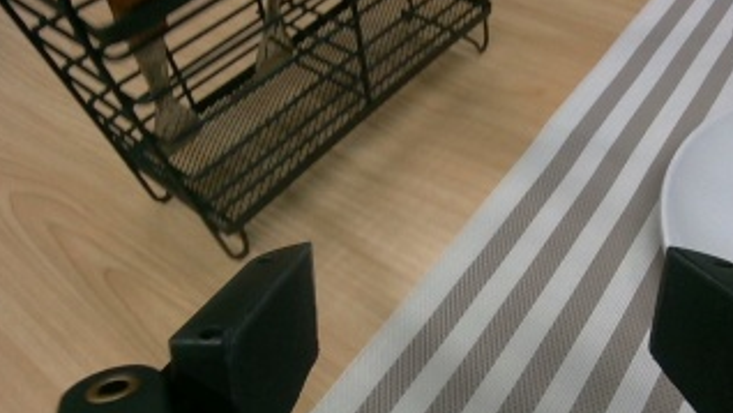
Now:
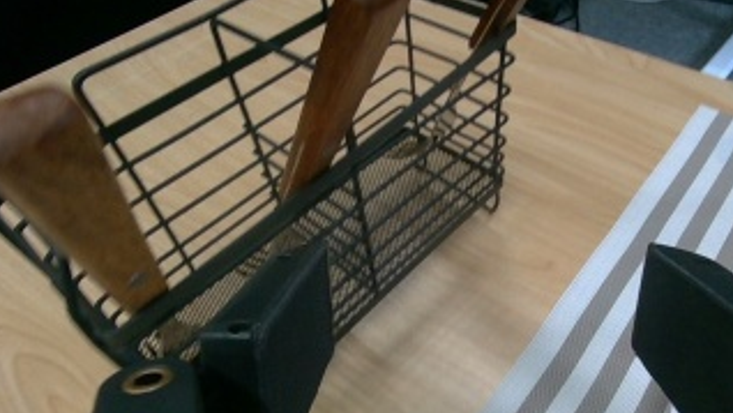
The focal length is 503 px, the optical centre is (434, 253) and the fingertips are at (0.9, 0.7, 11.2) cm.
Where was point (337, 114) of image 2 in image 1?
out of view
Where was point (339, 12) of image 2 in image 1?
out of view
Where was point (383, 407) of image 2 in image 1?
[383, 213]
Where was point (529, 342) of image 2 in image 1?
[520, 156]
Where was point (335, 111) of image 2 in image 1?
out of view
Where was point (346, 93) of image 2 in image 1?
out of view
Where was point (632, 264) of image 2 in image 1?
[621, 89]
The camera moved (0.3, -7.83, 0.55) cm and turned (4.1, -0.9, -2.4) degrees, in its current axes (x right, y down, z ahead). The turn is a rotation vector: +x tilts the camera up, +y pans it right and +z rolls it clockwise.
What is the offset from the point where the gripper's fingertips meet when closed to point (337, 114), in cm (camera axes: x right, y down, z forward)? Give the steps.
Match in image 1: out of view, so can't triangulate
Depth ≈ 13.3 cm
Right of the camera = (x - centre x) · depth / focal length = (337 - 434) · 13.3 / 503 = -2.6 cm
Down from the camera = (y - centre y) · depth / focal length = (114 - 253) · 13.3 / 503 = -3.7 cm
Offset = (right, down, depth) - fingertips = (-2.6, -3.7, 13.3) - (0.9, 0.7, 11.2) = (-3.5, -4.4, 2.1) cm
Between the fingers? no
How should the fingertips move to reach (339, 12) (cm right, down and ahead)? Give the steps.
Match in image 1: out of view, so can't triangulate
Depth ≈ 10.5 cm
Right of the camera = (x - centre x) · depth / focal length = (339 - 434) · 10.5 / 503 = -2.0 cm
Down from the camera = (y - centre y) · depth / focal length = (12 - 253) · 10.5 / 503 = -5.0 cm
Offset = (right, down, depth) - fingertips = (-2.0, -5.0, 10.5) - (0.9, 0.7, 11.2) = (-2.9, -5.7, -0.7) cm
Between the fingers? no
